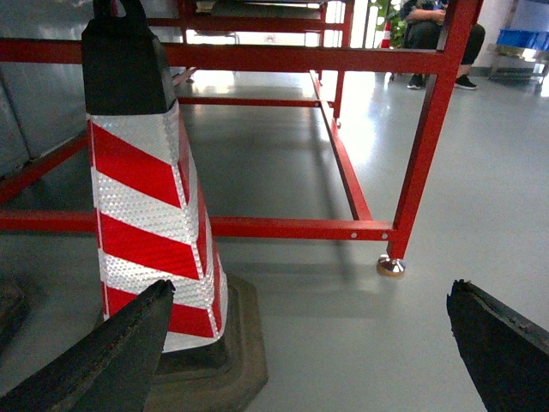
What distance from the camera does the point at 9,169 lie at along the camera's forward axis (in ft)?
3.936

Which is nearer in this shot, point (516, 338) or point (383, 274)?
point (516, 338)

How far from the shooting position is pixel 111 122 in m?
0.445

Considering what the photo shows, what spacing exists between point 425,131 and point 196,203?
0.495 m

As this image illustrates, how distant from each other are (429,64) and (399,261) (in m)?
0.498

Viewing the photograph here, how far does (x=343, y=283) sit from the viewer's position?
2.982 feet

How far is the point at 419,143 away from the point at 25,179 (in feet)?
3.862

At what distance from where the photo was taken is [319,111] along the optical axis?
239.4 cm

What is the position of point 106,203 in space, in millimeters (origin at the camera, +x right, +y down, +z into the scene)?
(-247, -13, 485)

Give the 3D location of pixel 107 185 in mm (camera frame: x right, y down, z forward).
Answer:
(-241, -38, 475)

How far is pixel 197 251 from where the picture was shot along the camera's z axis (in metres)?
0.541

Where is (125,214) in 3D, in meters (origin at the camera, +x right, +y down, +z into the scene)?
(-0.224, 0.002, 0.494)

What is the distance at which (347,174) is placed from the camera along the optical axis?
113.6cm

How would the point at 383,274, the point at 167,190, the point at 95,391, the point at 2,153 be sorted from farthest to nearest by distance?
the point at 2,153 > the point at 383,274 > the point at 167,190 > the point at 95,391

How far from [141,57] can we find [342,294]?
0.688 metres

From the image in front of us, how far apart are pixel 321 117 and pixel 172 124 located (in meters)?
1.901

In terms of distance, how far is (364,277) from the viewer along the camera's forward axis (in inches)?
36.63

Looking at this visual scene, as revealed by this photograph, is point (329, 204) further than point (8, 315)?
Yes

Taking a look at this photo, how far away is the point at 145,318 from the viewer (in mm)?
85

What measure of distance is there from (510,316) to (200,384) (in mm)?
650

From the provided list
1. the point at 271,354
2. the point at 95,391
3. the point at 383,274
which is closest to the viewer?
the point at 95,391

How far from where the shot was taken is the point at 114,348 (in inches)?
2.84
